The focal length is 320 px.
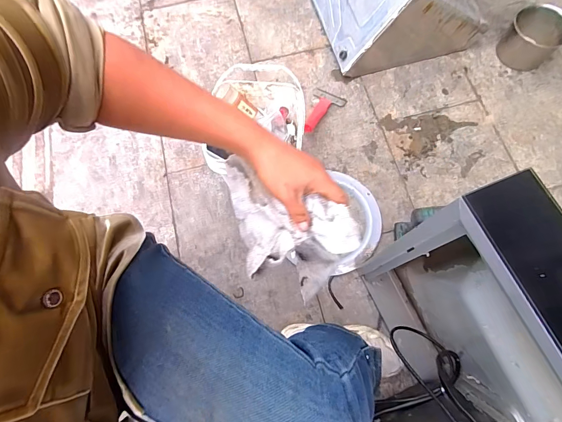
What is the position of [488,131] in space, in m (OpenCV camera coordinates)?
(0.591, -0.227, 0.917)

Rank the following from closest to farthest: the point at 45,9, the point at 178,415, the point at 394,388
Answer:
1. the point at 45,9
2. the point at 178,415
3. the point at 394,388

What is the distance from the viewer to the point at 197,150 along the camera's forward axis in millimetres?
889

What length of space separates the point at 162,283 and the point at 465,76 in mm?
1044

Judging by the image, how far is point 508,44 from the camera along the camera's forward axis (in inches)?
38.21

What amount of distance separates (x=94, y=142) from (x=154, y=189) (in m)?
0.231

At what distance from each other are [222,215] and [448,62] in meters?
0.825

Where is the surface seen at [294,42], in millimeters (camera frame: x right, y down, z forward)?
(41, -520, 994)

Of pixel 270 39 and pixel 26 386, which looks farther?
pixel 270 39

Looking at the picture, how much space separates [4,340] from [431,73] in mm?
1107

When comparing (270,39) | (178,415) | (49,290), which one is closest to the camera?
(49,290)

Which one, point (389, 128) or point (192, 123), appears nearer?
point (192, 123)

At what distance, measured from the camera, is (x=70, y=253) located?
193 millimetres

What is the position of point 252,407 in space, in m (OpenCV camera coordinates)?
(-0.024, 0.169, 0.282)

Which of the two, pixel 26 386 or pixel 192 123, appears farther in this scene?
pixel 192 123

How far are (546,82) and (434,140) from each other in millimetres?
430

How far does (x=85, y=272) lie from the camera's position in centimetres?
20.0

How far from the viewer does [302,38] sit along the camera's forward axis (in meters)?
0.998

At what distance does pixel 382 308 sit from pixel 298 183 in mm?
530

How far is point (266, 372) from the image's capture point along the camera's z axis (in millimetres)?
295

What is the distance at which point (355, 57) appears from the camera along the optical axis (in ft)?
2.949

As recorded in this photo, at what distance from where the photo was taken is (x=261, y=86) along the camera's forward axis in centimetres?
72.4

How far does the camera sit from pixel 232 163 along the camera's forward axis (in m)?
0.416
